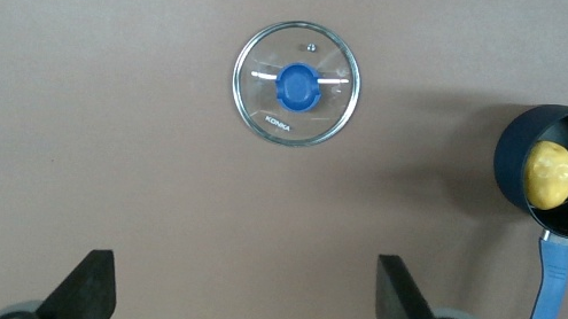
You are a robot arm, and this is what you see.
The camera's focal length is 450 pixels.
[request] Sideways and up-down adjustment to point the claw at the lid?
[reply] right: 1.4 inches, up: 2.8 inches
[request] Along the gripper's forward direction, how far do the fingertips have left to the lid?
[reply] 15.8 inches
